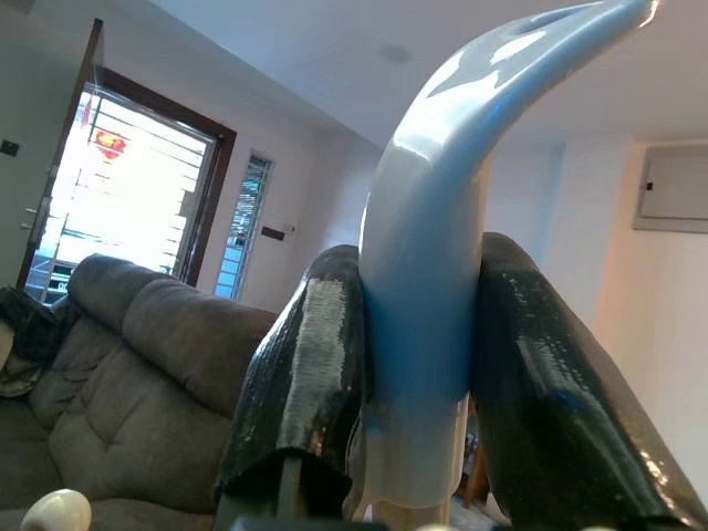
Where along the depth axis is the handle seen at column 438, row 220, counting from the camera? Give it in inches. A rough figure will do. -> 3 inches
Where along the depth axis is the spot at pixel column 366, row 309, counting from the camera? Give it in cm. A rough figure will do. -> 8 centimetres
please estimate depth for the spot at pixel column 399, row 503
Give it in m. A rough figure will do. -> 0.10 metres
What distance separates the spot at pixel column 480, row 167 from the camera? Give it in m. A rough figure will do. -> 0.07 metres
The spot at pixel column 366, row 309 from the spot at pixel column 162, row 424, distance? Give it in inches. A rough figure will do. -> 38 inches
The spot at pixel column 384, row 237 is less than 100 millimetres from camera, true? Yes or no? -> yes
